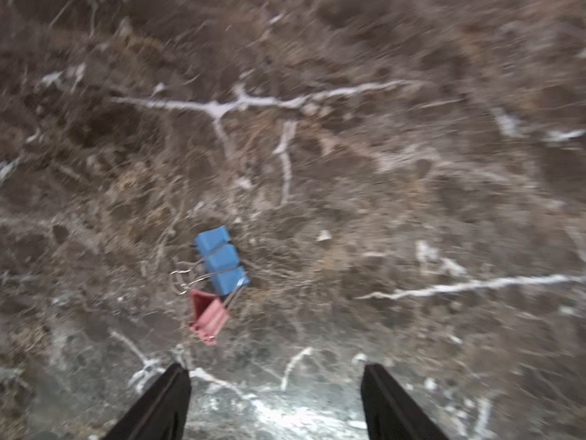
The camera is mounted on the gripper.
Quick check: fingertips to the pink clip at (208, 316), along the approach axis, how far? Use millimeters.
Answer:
Around 78 mm.
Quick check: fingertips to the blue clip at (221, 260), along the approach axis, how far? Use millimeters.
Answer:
Around 119 mm.
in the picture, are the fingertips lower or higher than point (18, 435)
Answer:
Higher.
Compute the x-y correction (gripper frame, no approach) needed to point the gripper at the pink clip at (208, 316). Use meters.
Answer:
0.048 m to the left; 0.048 m down.
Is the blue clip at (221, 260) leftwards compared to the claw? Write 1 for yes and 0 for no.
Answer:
1
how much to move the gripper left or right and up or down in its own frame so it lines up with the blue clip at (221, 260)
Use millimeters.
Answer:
45 mm to the left; 30 mm down.
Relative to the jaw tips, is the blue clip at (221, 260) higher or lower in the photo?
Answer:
Higher.
